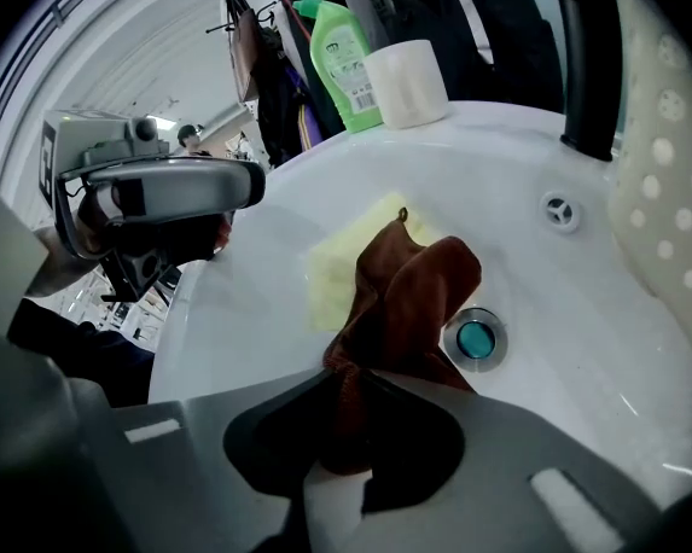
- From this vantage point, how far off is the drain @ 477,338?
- 5.5 in.
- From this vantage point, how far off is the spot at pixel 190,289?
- 5.8 in.
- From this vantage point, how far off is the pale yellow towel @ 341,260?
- 9.1 in.
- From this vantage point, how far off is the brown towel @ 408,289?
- 5.9 in.
